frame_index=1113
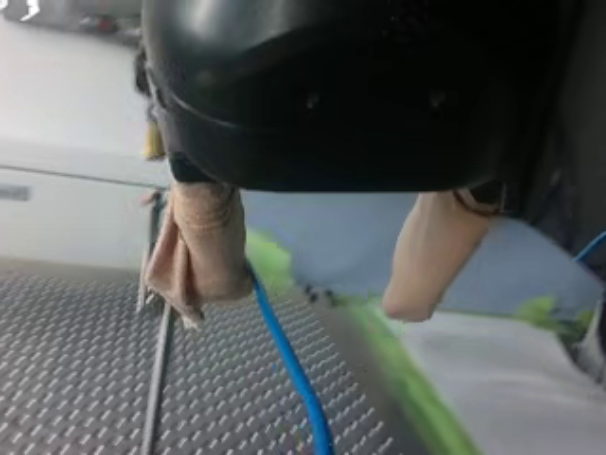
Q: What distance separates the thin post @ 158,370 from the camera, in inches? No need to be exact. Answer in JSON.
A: {"estimate_in": 12}
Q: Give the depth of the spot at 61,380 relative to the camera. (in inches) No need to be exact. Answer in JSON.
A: {"estimate_in": 16}
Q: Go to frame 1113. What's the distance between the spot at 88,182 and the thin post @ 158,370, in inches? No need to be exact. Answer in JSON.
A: {"estimate_in": 34}
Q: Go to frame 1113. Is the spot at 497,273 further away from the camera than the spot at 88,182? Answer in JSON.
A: {"estimate": false}
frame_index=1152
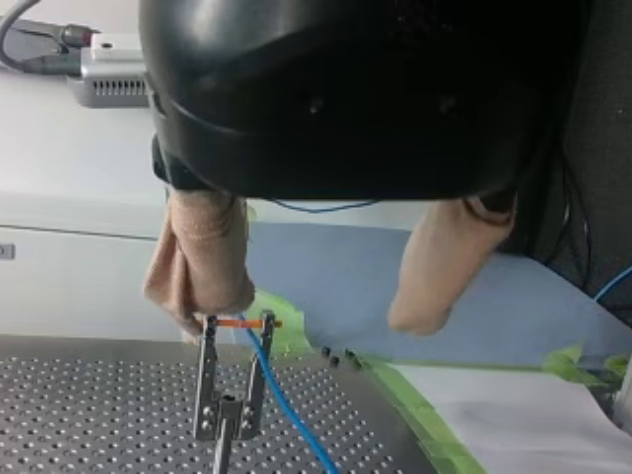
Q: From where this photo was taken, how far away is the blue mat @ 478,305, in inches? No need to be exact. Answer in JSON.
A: {"estimate_in": 39}
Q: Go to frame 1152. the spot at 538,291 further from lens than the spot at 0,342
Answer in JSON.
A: {"estimate": true}
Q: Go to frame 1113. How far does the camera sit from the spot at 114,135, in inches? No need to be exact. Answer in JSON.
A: {"estimate_in": 52}
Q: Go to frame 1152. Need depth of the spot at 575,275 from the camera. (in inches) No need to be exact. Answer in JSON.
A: {"estimate_in": 44}
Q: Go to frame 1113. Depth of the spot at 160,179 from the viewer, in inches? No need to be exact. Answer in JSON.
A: {"estimate_in": 46}
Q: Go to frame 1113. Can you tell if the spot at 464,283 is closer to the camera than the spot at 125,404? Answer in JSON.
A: {"estimate": false}
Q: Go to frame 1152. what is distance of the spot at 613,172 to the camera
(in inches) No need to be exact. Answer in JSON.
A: {"estimate_in": 42}
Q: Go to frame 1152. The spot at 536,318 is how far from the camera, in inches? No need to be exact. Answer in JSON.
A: {"estimate_in": 38}
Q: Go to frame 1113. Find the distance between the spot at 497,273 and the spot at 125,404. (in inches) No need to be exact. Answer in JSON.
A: {"estimate_in": 28}
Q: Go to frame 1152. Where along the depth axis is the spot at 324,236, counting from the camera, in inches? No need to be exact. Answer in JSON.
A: {"estimate_in": 46}
